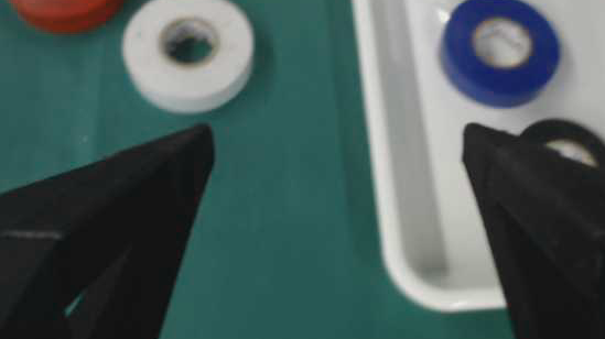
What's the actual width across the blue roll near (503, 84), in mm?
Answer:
approximately 70 mm
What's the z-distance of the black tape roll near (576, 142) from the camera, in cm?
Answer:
approximately 42 cm
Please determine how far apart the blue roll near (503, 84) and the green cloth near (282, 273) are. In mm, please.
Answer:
approximately 171 mm
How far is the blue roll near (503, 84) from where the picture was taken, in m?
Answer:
approximately 0.43 m
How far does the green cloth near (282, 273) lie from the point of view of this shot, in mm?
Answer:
approximately 384 mm
